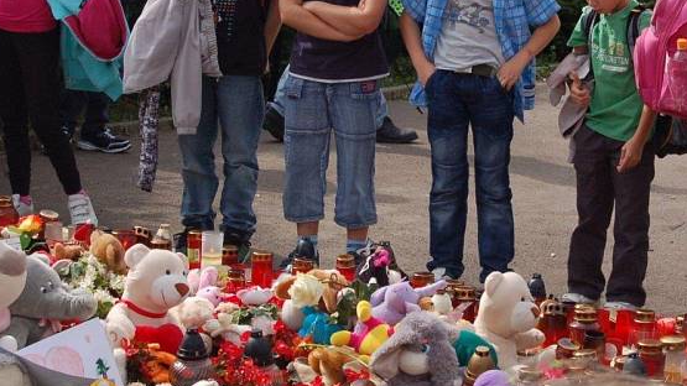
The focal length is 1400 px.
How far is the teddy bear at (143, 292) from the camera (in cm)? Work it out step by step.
Endpoints: (156, 248), (142, 344)
Physical size ≈ 31.2 cm
Apparent size = √((156 - 142)² + (344 - 248)²) = 97 px
Distance = focal length × physical size / apparent size = 1400 × 31.2 / 97 = 450.3 cm
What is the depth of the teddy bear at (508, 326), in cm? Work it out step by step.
Endpoints: (489, 273), (539, 349)
Physical size ≈ 29.0 cm
Apparent size = √((539 - 489)² + (349 - 273)²) = 91 px
Distance = focal length × physical size / apparent size = 1400 × 29.0 / 91 = 446.2 cm
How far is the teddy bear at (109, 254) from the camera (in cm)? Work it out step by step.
Endpoints: (91, 234), (125, 270)
Physical size ≈ 17.7 cm
Apparent size = √((125 - 91)² + (270 - 234)²) = 50 px
Distance = focal length × physical size / apparent size = 1400 × 17.7 / 50 = 495.6 cm
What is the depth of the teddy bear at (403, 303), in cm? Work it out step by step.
Endpoints: (380, 321), (443, 280)
Physical size ≈ 24.6 cm
Apparent size = √((443 - 380)² + (321 - 280)²) = 75 px
Distance = focal length × physical size / apparent size = 1400 × 24.6 / 75 = 459.2 cm
